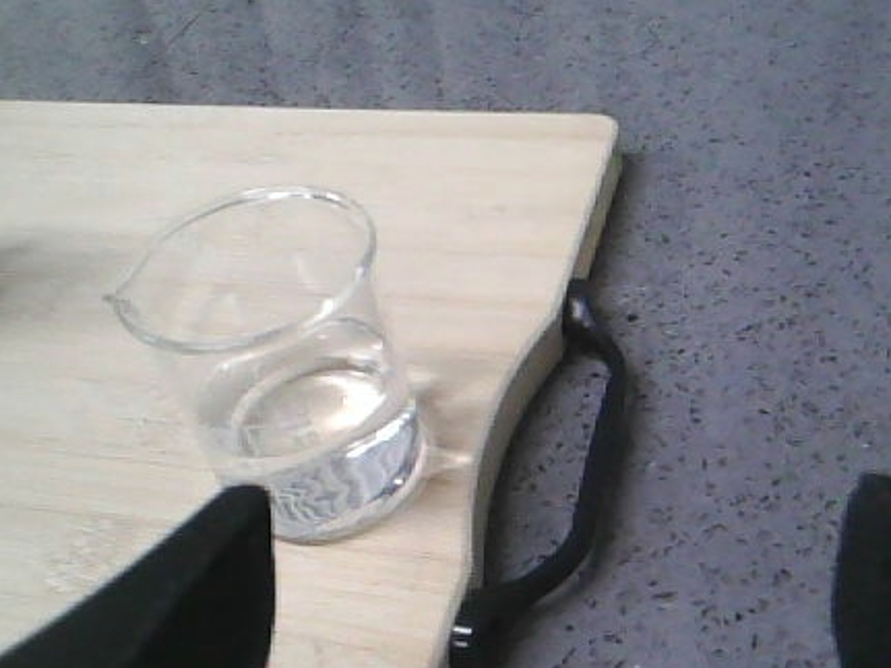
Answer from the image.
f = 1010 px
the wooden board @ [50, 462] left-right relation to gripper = left
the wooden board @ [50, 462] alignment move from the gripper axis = left 123 mm, down 57 mm
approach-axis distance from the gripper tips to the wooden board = 116 mm
